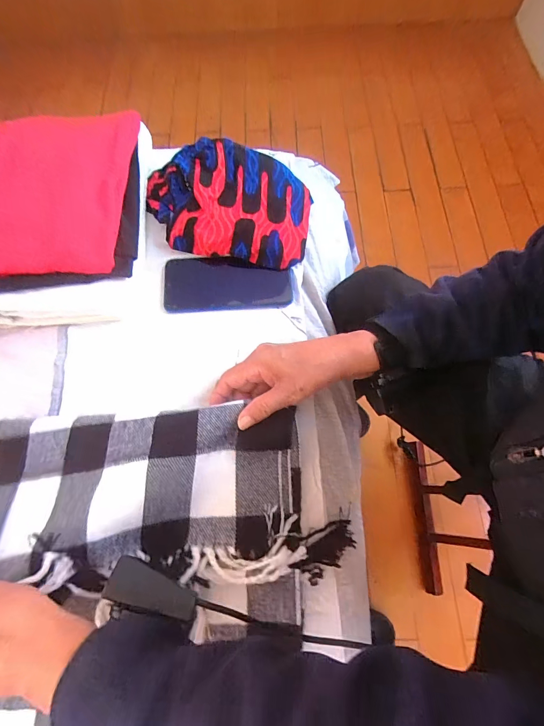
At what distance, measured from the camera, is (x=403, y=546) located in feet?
2.602

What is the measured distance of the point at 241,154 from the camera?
1.560 feet

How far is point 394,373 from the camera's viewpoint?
1.224 feet

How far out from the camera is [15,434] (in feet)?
1.216

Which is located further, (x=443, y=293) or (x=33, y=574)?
(x=443, y=293)

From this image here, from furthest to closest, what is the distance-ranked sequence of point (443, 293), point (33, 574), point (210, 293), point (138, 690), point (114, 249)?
point (210, 293), point (114, 249), point (443, 293), point (33, 574), point (138, 690)

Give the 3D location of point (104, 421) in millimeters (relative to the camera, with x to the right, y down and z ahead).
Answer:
(-177, 61, 368)

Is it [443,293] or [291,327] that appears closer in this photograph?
[443,293]

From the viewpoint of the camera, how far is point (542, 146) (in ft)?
3.962

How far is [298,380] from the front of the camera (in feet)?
1.161

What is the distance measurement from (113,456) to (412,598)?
2.412 feet

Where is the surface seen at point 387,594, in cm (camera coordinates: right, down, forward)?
(24.9, 49.8, 75.0)

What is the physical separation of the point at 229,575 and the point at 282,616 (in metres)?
0.063

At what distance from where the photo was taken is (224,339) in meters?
0.443

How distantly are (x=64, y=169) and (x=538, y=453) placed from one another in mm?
529

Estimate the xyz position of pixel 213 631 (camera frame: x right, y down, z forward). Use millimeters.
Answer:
(-53, 244, 317)

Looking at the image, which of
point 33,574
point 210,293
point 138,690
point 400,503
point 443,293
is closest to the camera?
point 138,690

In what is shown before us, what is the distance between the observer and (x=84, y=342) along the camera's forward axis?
16.98 inches

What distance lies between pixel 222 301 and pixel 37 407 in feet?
0.829

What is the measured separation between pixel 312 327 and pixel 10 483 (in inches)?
14.49

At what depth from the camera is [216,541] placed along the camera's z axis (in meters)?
0.337

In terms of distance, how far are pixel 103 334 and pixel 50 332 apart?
6.5 cm

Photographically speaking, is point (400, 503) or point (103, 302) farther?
point (400, 503)
